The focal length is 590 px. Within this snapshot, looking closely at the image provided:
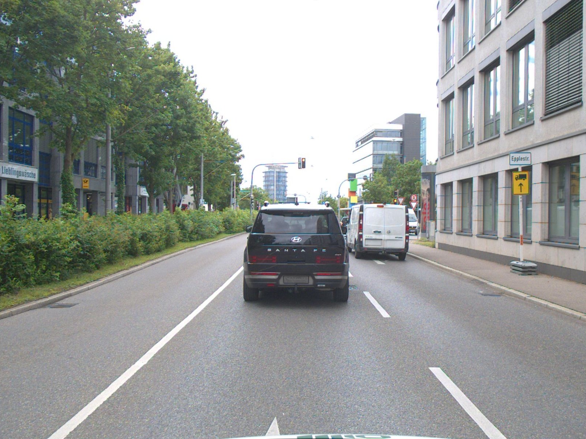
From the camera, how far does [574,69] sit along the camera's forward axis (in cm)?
1388

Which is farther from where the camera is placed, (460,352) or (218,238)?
(218,238)

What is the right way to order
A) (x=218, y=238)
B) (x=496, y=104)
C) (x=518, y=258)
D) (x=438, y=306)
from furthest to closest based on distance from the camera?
(x=218, y=238), (x=496, y=104), (x=518, y=258), (x=438, y=306)

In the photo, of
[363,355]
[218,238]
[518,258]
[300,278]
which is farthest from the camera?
[218,238]

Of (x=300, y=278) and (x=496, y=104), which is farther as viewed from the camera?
(x=496, y=104)

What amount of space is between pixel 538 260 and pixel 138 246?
1229cm

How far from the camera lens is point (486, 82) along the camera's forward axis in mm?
20737

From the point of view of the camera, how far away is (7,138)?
103ft

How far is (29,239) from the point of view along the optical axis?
1135 cm

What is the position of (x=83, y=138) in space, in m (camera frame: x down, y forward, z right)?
(-3.90, 30.34, -10.63)

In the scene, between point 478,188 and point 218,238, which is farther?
point 218,238

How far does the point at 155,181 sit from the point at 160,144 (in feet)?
10.9

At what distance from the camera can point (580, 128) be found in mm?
13314

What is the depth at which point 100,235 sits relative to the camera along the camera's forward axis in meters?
15.4

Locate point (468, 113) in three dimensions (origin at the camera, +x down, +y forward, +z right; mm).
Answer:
(-4060, 23419, 7027)

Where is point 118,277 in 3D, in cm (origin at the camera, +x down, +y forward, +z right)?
(139, 1506, -439)

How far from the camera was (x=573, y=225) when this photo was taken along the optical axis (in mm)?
14103

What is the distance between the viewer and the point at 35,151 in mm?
34736

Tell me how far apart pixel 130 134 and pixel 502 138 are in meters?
27.5

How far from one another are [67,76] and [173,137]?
728 inches

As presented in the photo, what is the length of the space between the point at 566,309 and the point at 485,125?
39.4 ft

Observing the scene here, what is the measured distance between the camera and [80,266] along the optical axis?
1439cm

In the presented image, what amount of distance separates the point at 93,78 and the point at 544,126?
67.9 ft
